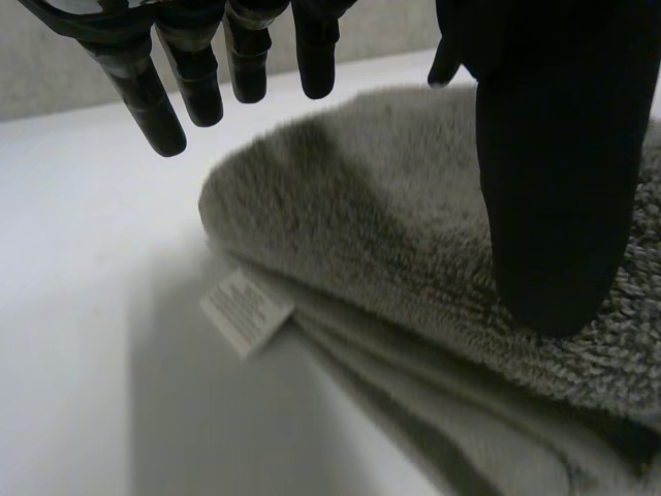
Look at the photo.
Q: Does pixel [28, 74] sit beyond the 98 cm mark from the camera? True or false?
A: False.
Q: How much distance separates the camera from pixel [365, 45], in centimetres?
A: Around 76.3 cm.
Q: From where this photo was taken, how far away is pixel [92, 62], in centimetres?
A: Around 60.2 cm.
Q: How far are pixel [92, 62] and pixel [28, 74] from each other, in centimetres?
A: Around 8.6 cm.
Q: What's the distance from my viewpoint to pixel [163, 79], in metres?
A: Around 0.651 m.
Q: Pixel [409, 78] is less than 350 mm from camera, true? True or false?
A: False.
